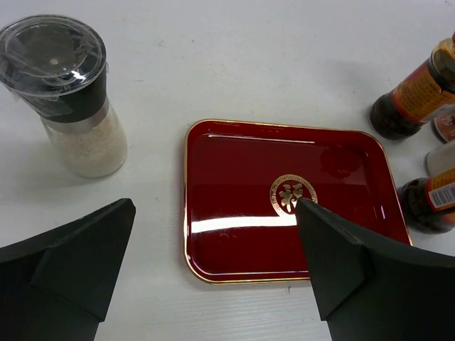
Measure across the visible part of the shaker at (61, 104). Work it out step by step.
Physical size: about 13.2 cm
Edges: (41, 15), (77, 174)
Size in the image = sqrt((77 - 41)^2 + (174 - 15)^2) = 163 px
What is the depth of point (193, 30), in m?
0.375
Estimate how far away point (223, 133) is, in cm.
31.3
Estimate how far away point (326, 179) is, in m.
0.321
